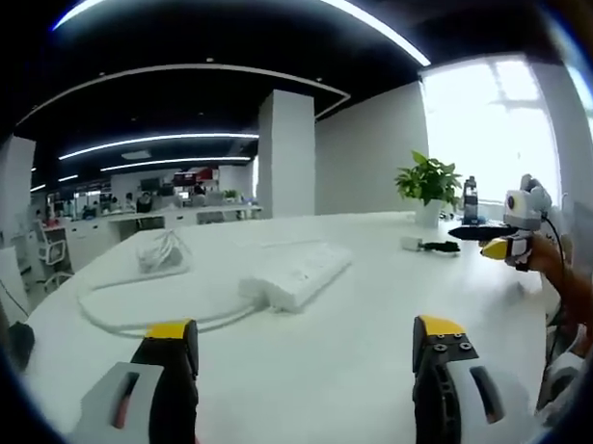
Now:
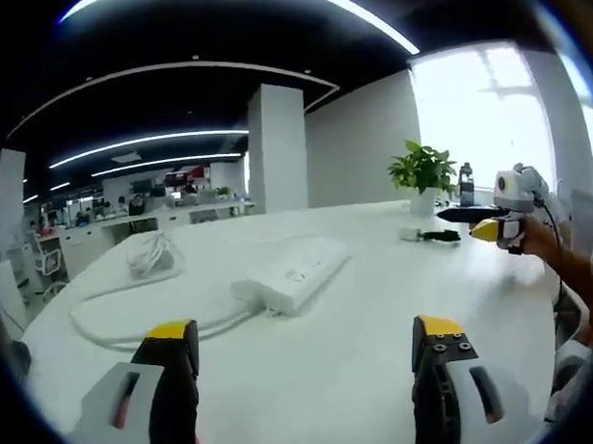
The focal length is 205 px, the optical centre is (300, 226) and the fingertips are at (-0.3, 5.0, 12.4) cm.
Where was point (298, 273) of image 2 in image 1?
[302, 274]
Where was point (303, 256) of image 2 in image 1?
[307, 259]
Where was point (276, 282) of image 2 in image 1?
[280, 281]
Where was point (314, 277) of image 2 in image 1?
[318, 278]
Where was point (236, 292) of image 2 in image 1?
[241, 289]
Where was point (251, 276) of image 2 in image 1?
[256, 275]
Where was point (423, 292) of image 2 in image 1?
[421, 297]
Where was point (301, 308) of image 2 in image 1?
[303, 306]
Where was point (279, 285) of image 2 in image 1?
[283, 284]
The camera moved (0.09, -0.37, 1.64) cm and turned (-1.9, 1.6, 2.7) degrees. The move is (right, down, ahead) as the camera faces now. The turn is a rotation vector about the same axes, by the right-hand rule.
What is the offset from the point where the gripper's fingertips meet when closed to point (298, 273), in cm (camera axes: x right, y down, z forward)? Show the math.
Same point in image 1: (302, 274)
Lens distortion: small
Corrected for the turn = (302, 274) rotated by (1.9, -1.6, -2.7) degrees = (298, 267)
Parallax in y = 267 - 273 = -6 px, too small to triangulate
Estimated depth ≈ 24.5 cm
Right of the camera ≈ -0.1 cm
Down from the camera ≈ 5.8 cm
Offset = (right, down, depth) - fingertips = (-0.1, 5.8, 24.5) - (-0.3, 5.0, 12.4) = (0.2, 0.8, 12.1) cm
Would closing now pinch that exact spot? no
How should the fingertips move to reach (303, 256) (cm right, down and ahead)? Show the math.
Same point in image 1: (307, 259)
Lens distortion: small
Corrected for the turn = (307, 259) rotated by (1.9, -1.6, -2.7) degrees = (303, 252)
Parallax in y = 252 - 256 = -4 px, too small to triangulate
Estimated depth ≈ 28.7 cm
Right of the camera = (x - centre x) · depth / focal length = (303 - 300) · 28.7 / 205 = 0.4 cm
Down from the camera = (y - centre y) · depth / focal length = (256 - 226) · 28.7 / 205 = 4.2 cm
Offset = (right, down, depth) - fingertips = (0.4, 4.2, 28.7) - (-0.3, 5.0, 12.4) = (0.7, -0.8, 16.3) cm
Would closing now pinch that exact spot? no
